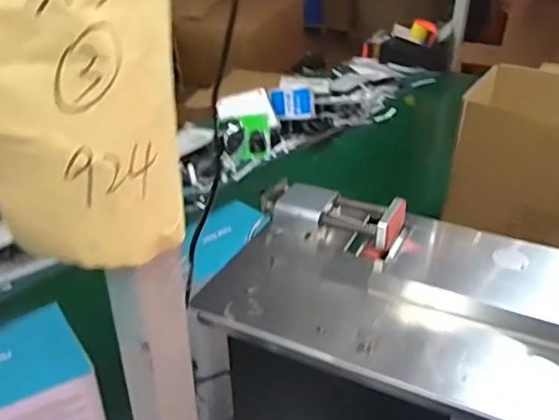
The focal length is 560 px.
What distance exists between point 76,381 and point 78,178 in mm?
222

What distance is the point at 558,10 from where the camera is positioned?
2368 mm

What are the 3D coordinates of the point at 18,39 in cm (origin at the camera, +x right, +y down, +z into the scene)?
(-12.4, -8.0, 27.1)

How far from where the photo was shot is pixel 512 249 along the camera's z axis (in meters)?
0.488

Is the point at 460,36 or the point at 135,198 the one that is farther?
the point at 460,36

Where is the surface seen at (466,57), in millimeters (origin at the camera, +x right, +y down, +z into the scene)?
(849, -682, 2560)

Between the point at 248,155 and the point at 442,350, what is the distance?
1.091 meters

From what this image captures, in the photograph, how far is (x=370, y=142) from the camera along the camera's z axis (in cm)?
176.1

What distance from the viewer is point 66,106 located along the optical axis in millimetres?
292

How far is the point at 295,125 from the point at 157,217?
1.255 m

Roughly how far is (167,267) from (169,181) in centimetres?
6.2

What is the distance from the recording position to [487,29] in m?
2.490

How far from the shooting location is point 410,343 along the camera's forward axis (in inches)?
15.66

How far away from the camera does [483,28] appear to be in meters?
2.473

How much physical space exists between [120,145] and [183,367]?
0.637ft

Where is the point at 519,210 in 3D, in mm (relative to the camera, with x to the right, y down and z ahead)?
(394, 3, 910)

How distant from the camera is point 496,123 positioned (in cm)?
88.3

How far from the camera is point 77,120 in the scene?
0.298 m

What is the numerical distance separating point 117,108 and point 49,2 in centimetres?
5.9
